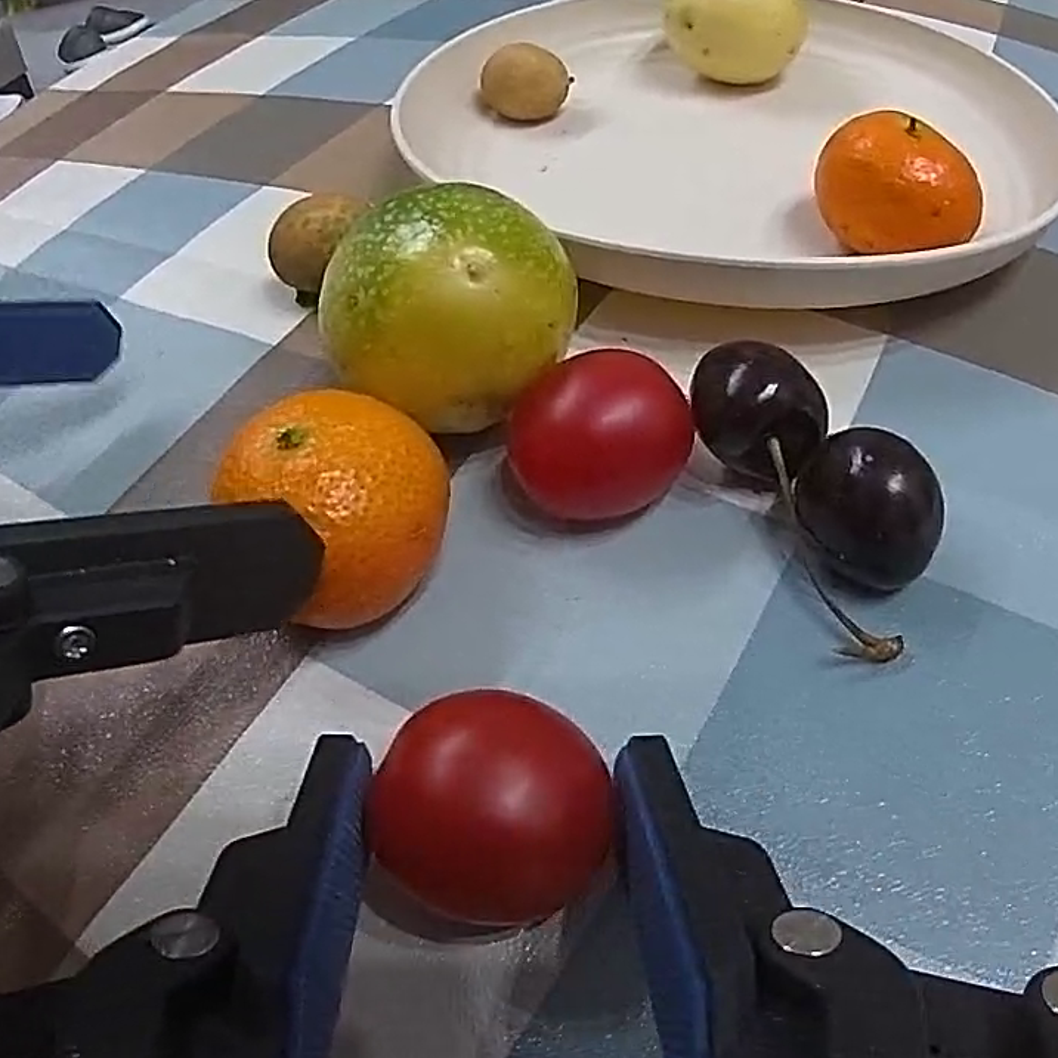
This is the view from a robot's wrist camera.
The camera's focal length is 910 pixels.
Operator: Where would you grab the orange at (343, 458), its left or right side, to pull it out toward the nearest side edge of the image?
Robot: left
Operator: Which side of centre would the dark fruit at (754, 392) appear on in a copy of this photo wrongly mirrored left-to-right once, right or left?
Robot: left
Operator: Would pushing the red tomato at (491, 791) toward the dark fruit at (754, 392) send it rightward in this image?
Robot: yes
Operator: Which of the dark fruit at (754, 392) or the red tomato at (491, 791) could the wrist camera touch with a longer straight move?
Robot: the dark fruit
